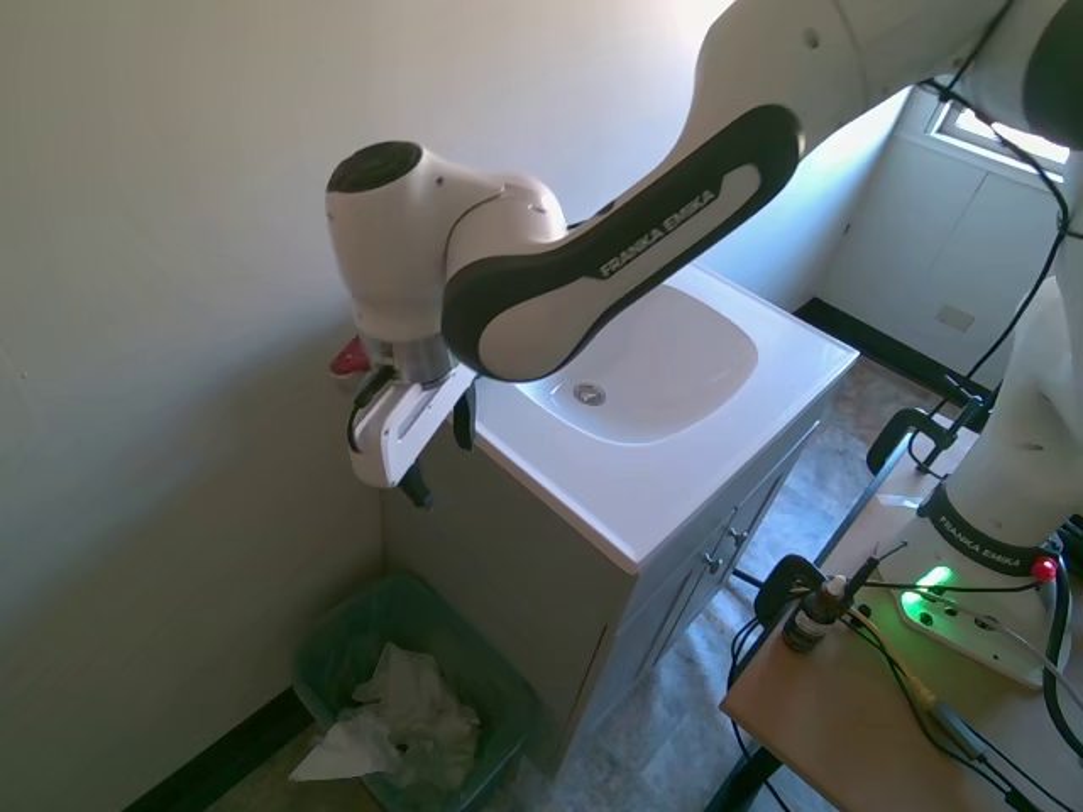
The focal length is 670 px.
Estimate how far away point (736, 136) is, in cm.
40.5
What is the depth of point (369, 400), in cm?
54.2
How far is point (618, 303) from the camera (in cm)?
45.1
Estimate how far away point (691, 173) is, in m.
0.410
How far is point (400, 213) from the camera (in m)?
0.465
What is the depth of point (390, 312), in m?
0.521
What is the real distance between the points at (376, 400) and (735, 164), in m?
0.325
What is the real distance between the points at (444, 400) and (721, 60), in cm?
36.1
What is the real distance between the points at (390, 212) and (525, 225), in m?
0.094
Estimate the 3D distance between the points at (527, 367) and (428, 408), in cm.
18.0
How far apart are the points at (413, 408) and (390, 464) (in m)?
0.053
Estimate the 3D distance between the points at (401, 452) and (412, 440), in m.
0.016
